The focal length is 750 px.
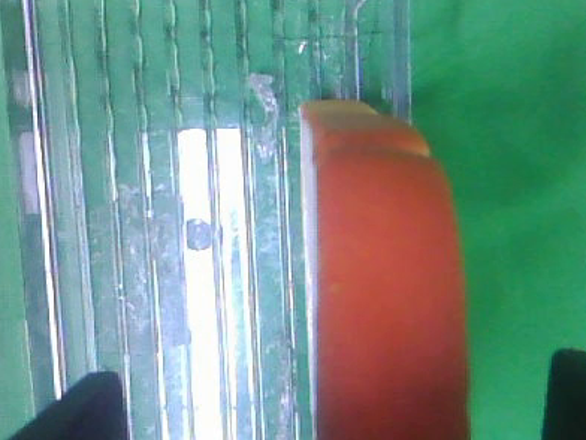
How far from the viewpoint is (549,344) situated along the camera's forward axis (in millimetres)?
223

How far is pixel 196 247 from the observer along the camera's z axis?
0.778 feet

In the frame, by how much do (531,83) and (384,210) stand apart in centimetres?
13.2

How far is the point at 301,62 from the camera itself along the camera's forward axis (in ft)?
0.74

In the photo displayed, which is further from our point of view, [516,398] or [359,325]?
[516,398]

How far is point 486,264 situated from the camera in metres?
0.22

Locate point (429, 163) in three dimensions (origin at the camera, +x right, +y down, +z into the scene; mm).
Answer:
(20, -8, 109)

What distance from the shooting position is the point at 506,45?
21.5 centimetres

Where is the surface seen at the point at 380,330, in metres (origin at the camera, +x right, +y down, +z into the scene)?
(0.011, 0.014, 0.096)

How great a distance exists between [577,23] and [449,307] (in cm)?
14.4

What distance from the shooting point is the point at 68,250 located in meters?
0.24

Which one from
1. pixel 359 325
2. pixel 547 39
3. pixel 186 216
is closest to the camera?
pixel 359 325

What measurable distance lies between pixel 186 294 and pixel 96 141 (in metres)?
0.06

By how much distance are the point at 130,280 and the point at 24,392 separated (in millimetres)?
53

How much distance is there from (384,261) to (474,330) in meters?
0.14

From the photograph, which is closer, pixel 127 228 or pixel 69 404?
pixel 69 404

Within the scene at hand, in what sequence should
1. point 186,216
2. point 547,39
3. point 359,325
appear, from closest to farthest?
point 359,325
point 547,39
point 186,216

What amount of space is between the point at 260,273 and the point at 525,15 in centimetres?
11.0

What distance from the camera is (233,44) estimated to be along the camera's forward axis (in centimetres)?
22.8

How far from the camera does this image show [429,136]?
0.22m

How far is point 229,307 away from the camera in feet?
0.78

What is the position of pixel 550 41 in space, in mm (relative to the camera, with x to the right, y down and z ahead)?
(74, -51, 213)
